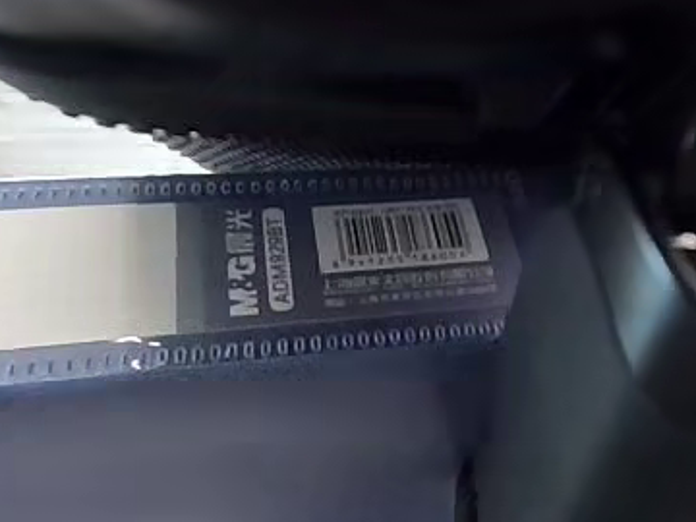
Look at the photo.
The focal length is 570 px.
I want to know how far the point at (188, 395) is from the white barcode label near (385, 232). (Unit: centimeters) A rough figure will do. 4
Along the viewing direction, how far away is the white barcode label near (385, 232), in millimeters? 85
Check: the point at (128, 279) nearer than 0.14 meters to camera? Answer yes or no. Yes.
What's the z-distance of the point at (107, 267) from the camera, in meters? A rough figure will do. 0.08
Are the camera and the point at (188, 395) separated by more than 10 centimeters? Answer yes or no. No.
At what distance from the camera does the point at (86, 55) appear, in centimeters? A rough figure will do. 7
